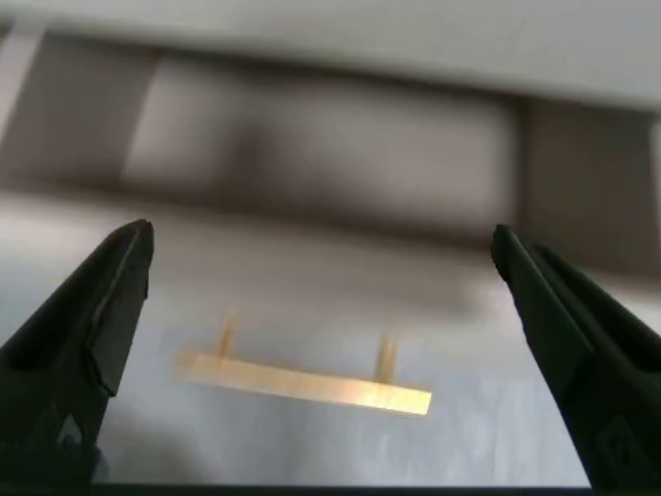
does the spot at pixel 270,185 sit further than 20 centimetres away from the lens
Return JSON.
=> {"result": true}
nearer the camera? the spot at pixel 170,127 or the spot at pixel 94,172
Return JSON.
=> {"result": "spot at pixel 94,172"}
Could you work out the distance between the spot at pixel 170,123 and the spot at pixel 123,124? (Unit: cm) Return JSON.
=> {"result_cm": 4.4}
